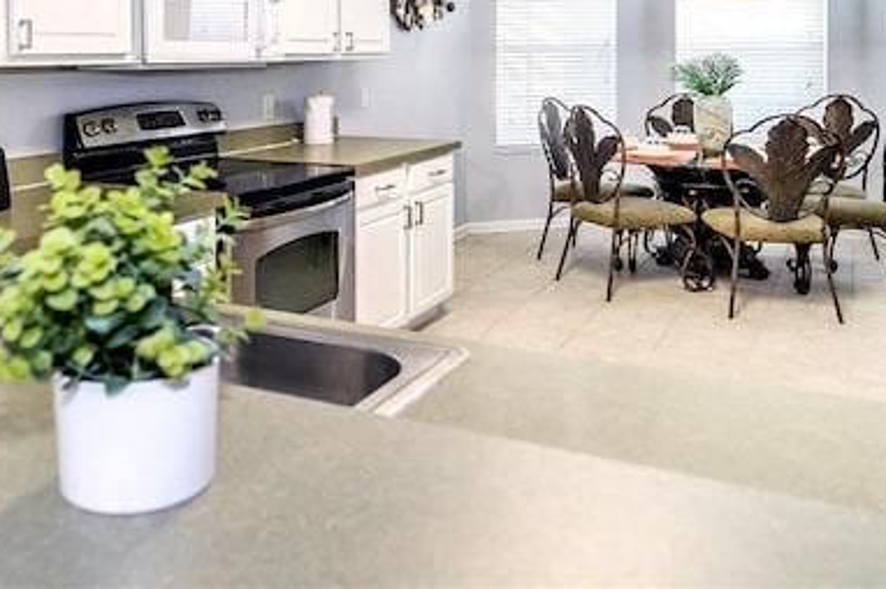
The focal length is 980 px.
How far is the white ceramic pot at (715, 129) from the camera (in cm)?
537.5
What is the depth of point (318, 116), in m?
4.551
